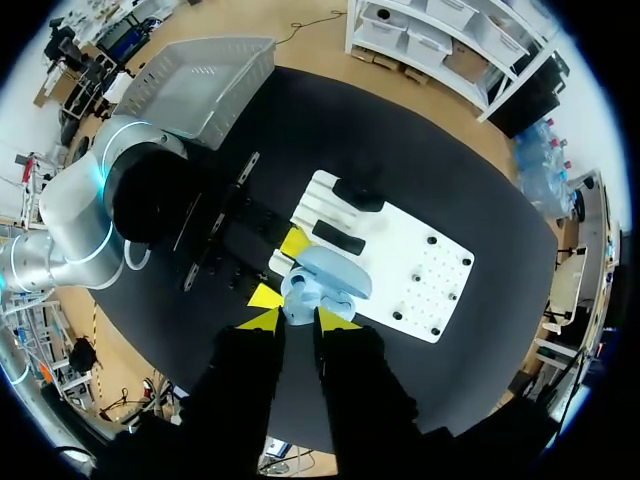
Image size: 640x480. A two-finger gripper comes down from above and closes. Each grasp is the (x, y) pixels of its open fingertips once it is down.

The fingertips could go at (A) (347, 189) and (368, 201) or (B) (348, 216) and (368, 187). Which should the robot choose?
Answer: B

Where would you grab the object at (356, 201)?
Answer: [[348, 215], [362, 184]]

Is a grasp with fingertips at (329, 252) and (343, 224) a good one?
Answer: Yes

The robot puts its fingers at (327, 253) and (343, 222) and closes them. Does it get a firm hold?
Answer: Yes

